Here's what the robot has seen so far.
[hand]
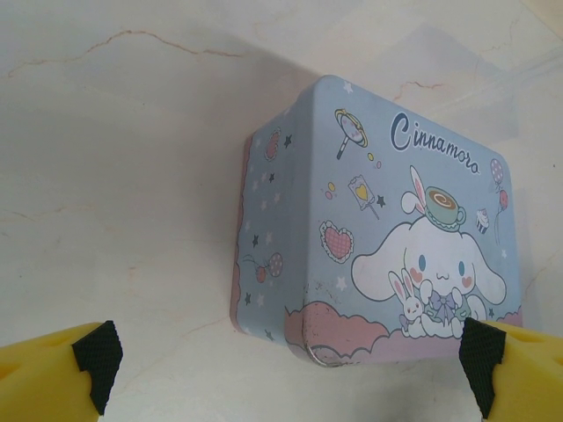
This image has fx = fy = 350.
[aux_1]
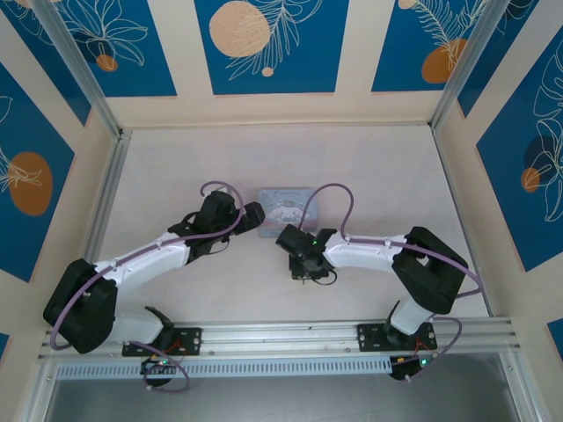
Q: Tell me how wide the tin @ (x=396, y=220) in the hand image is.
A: 126 mm
